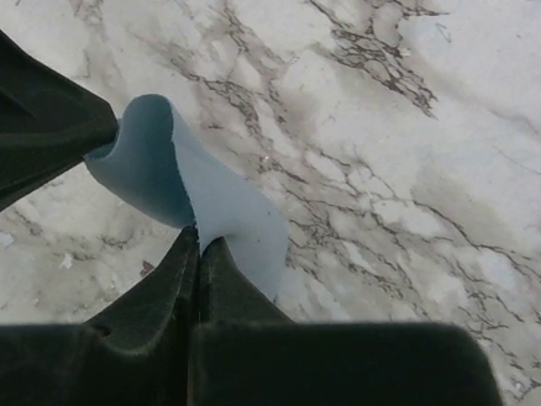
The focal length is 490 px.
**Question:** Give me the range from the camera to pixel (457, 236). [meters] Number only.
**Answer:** 0.249

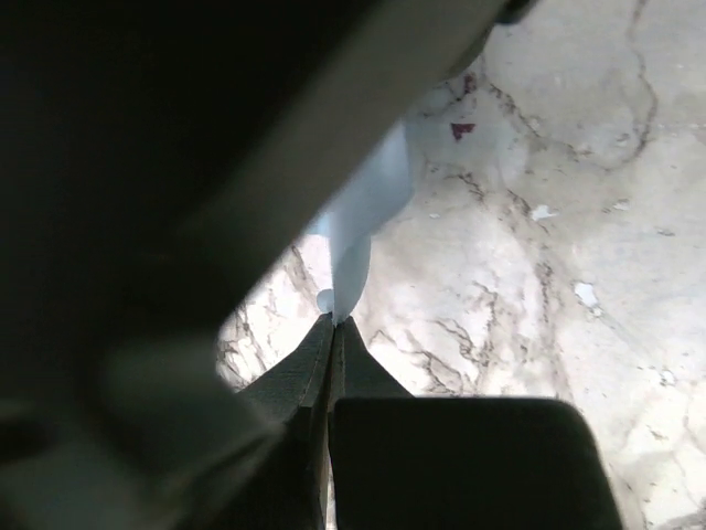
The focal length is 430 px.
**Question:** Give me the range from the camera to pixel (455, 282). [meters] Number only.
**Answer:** 0.205

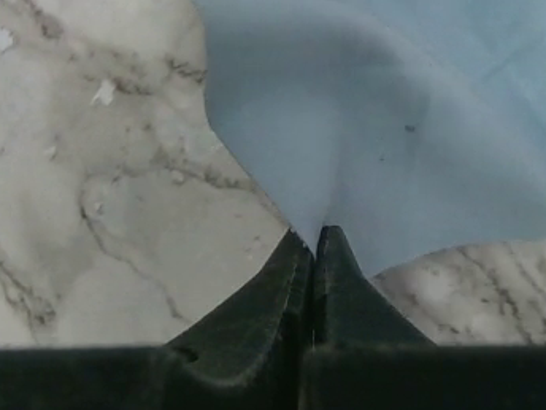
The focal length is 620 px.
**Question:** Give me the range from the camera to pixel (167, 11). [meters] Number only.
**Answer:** 0.192

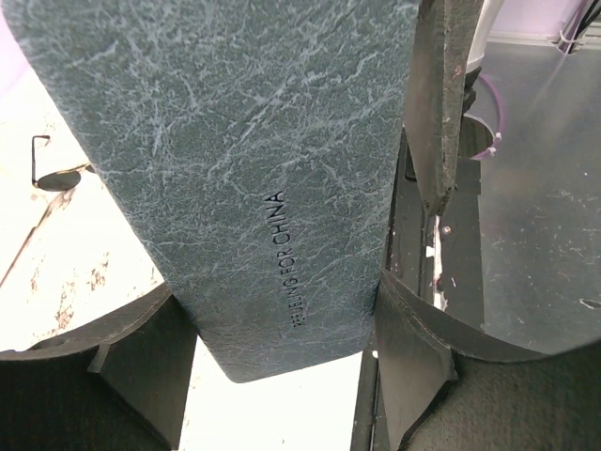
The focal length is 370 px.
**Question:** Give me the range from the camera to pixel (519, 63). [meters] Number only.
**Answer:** 0.688

